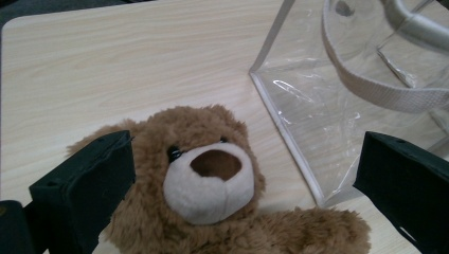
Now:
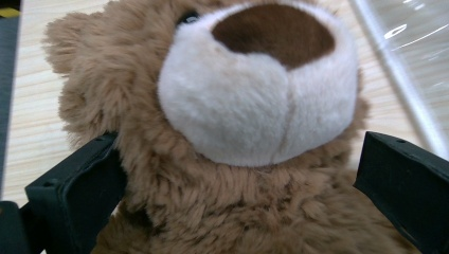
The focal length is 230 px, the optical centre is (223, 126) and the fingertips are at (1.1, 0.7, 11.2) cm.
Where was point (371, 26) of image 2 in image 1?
[270, 109]
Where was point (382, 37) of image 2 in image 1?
[278, 116]
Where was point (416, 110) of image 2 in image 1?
[302, 164]
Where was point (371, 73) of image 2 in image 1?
[274, 141]
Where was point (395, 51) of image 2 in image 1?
[286, 125]
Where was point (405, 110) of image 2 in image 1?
[295, 165]
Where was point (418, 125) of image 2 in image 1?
[303, 174]
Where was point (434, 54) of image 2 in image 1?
[308, 126]
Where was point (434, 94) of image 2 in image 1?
[308, 153]
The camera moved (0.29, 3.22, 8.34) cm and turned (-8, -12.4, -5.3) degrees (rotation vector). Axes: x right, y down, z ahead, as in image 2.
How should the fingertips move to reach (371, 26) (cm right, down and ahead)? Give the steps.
Match in image 1: (270, 109)
Lens distortion: small
With the camera's turn undone = (270, 109) rotated by (8, 12.4, 5.3) degrees = (330, 81)
Parallax in y = 81 - 26 = 55 px
Pixels from centre = 81 - 126 = -45 px
Depth = (focal length * move down - pixels from centre * move ahead) / parallax = (230 * 3.22 - (-45) * 8.34) / 55 = (740.6 - (-375.3)) / 55 = 1115.9 / 55 = 20.3 cm
Right of the camera = (x - centre x) * depth / focal length = (371 - 223) * 20.3 / 230 = 13.1 cm
Down from the camera = (y - centre y) * depth / focal length = (26 - 126) * 20.3 / 230 = -8.8 cm
Offset = (right, down, depth) - fingertips = (13.1, -8.8, 20.3) - (1.1, 0.7, 11.2) = (12.0, -9.5, 9.1) cm
Between the fingers? no
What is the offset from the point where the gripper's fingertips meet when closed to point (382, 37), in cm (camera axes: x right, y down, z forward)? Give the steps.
Match in image 1: (278, 116)
Lens distortion: small
With the camera's turn undone = (278, 116) rotated by (8, 12.4, 5.3) degrees = (338, 89)
Parallax in y = 89 - 37 = 52 px
Pixels from centre = 89 - 126 = -37 px
Depth = (focal length * move down - pixels from centre * move ahead) / parallax = (230 * 3.22 - (-37) * 8.34) / 52 = (740.6 - (-308.58)) / 52 = 1049.18 / 52 = 20.2 cm
Right of the camera ~ 14.1 cm
Down from the camera ~ -7.9 cm
Offset = (right, down, depth) - fingertips = (14.1, -7.9, 20.2) - (1.1, 0.7, 11.2) = (13.0, -8.6, 9.0) cm
Between the fingers? no
